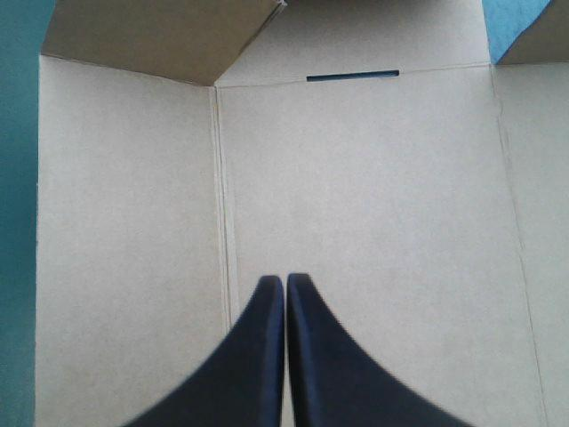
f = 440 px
Camera distance of the surface at x=14, y=234, in inches?
10.6 inches
Of the surface at x=292, y=47 and the surface at x=229, y=52, which lies nearer to the camera?
the surface at x=229, y=52
How far back from the lens is the surface at x=218, y=211, in inches?
10.8 inches
need distance the surface at x=184, y=215 to the surface at x=230, y=207
Use inches.
1.2 inches
The surface at x=184, y=215 is how far from the camera, in inches?
10.3 inches
Distance of the surface at x=230, y=207 from the lens, in inches?
10.8 inches
Between the surface at x=229, y=52 and the surface at x=292, y=47, how far is it, in inches?
2.6 inches
